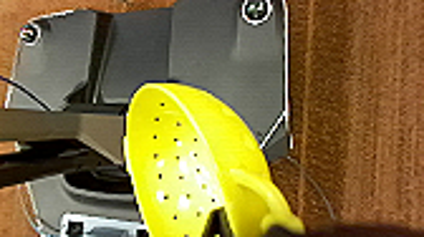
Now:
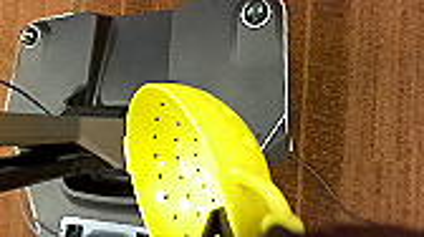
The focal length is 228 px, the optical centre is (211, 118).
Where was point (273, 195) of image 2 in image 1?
on the gripper
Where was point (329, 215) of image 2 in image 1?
out of view
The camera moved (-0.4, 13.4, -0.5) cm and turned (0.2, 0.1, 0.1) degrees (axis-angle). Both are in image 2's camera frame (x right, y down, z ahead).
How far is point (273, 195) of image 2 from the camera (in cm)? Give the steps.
In image 1: it moves with the camera, so can't triangulate
Depth by eye: about 10.5 cm
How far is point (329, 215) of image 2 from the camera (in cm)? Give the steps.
In image 1: out of view, so can't triangulate
Depth by eye: about 64.0 cm
